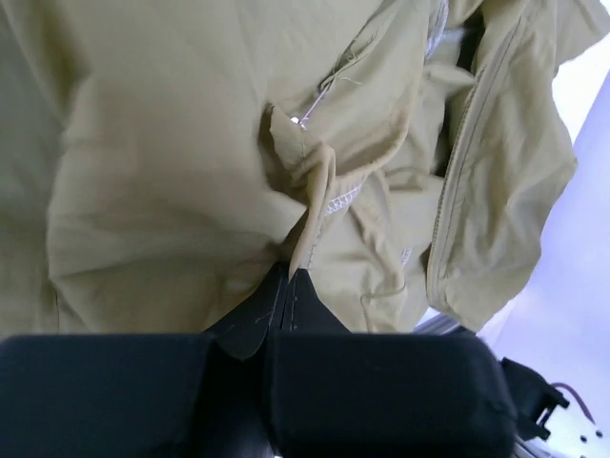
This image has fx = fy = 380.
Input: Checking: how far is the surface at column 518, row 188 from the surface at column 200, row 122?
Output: Approx. 225 mm.
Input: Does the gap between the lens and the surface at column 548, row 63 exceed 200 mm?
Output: Yes.
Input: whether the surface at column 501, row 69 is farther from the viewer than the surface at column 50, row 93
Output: Yes.
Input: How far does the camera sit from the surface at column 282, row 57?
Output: Approx. 135 mm.
